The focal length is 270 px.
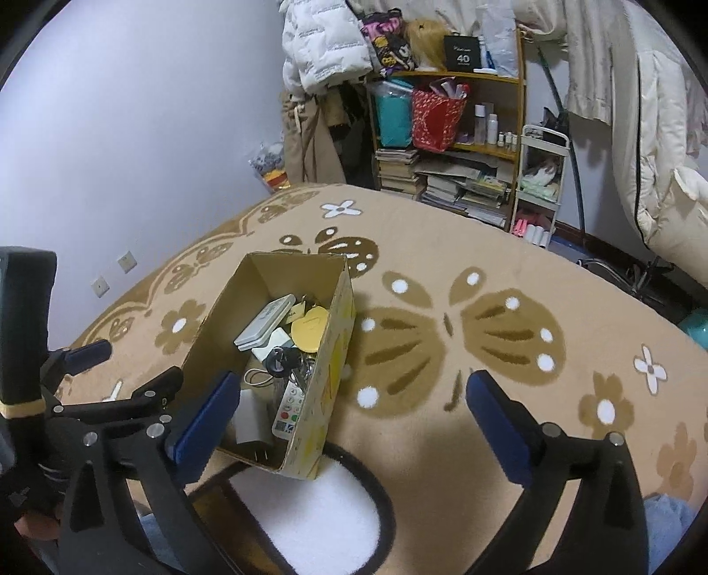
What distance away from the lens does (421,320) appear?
37.1cm

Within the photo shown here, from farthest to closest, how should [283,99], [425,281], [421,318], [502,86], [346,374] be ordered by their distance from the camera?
[283,99], [502,86], [425,281], [421,318], [346,374]

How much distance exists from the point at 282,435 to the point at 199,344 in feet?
0.437

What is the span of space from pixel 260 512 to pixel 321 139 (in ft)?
4.586

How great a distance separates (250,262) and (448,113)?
934 mm

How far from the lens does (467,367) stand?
31.0 cm

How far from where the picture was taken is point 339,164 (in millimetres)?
1267

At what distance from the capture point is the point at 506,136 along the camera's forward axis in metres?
0.856

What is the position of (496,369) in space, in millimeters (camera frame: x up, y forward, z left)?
(-94, 299, -180)

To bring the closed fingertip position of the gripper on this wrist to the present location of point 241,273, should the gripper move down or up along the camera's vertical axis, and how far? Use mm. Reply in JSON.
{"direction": "up", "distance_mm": 63}

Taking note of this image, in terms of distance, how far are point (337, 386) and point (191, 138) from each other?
1.376 metres

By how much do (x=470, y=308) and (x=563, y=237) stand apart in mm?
1189

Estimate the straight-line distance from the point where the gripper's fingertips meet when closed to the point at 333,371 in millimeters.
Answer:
170

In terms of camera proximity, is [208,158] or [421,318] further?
[208,158]

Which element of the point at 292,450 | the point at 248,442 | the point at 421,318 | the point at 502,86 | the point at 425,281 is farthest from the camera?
the point at 502,86

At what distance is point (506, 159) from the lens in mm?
903

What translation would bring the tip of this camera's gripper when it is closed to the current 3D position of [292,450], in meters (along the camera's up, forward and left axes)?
(-0.085, 0.054, 0.047)

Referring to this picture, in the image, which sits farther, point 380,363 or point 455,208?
point 455,208

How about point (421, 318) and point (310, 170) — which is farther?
point (310, 170)

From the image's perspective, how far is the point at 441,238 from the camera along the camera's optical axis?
19.39 inches

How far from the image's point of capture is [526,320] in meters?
0.332

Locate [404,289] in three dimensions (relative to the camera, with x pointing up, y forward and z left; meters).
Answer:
(0.006, 0.412, -0.079)

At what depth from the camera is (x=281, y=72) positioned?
1.159m

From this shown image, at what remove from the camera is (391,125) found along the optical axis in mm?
1011

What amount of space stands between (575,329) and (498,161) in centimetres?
92.3

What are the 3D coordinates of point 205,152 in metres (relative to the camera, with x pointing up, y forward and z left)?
(0.722, 1.111, 0.749)

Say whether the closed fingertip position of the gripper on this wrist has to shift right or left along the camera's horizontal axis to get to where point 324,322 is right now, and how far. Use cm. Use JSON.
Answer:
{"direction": "left", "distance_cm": 3.4}
